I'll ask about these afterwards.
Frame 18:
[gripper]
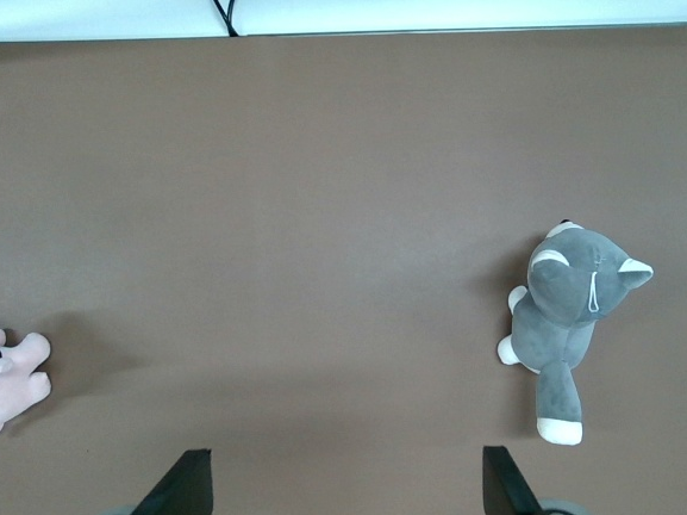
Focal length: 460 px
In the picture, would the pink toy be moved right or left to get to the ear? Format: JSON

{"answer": "right"}

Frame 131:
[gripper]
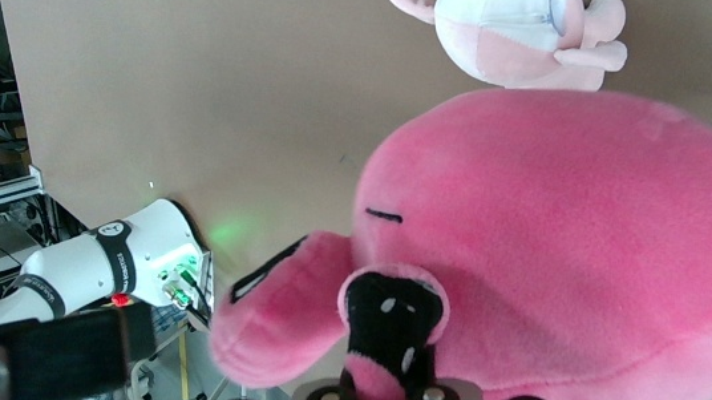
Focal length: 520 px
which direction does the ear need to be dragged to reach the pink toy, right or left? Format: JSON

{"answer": "right"}

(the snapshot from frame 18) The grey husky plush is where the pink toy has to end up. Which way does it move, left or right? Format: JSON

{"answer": "right"}

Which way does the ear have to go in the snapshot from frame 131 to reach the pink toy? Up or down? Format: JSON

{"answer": "up"}

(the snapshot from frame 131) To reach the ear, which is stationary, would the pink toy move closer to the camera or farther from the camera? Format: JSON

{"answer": "closer"}

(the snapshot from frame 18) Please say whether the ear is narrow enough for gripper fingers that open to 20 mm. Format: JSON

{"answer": false}

